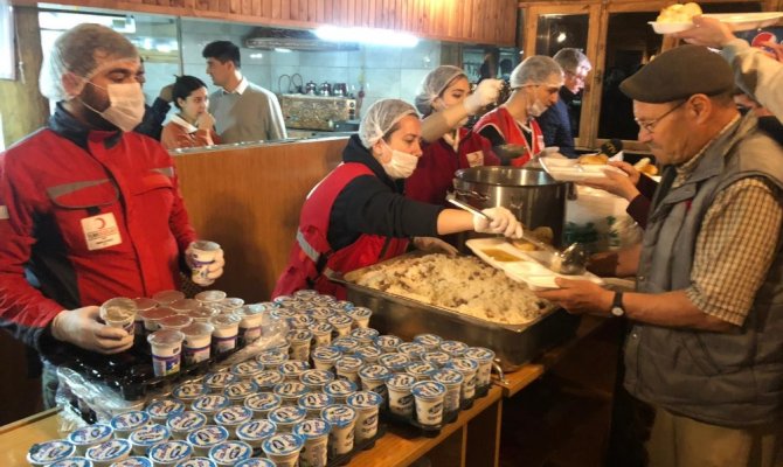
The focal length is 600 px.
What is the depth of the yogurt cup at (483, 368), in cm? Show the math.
Edge pixels: (473, 346), (487, 387)
Physical span ≈ 10.2 cm
Apparent span = √((487 - 473)² + (387 - 346)²) = 43 px
Depth = focal length · physical span / apparent span = 600 · 10.2 / 43 = 142.3 cm
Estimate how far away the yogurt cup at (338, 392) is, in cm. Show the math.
Edge pixels: (351, 382), (332, 402)
Physical span ≈ 5.7 cm
Apparent span = √((351 - 332)² + (402 - 382)²) = 28 px
Depth = focal length · physical span / apparent span = 600 · 5.7 / 28 = 122.1 cm
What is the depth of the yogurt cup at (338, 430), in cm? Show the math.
Edge pixels: (338, 404), (338, 456)
Physical span ≈ 9.9 cm
Apparent span = 456 - 404 = 52 px
Depth = focal length · physical span / apparent span = 600 · 9.9 / 52 = 114.2 cm
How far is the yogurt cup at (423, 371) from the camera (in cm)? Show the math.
Edge pixels: (405, 369), (438, 369)
Physical span ≈ 7.3 cm
Apparent span = 438 - 405 = 33 px
Depth = focal length · physical span / apparent span = 600 · 7.3 / 33 = 132.7 cm
